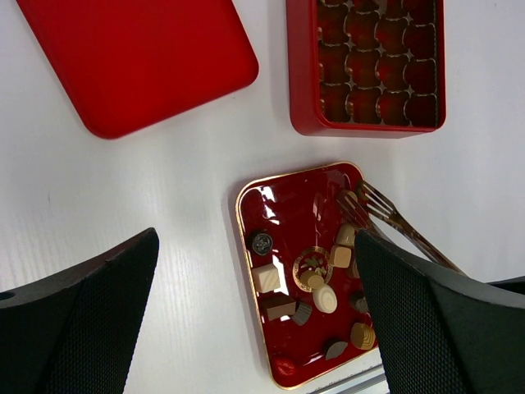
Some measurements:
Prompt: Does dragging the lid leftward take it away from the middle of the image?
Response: yes

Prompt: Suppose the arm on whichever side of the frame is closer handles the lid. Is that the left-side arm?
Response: yes

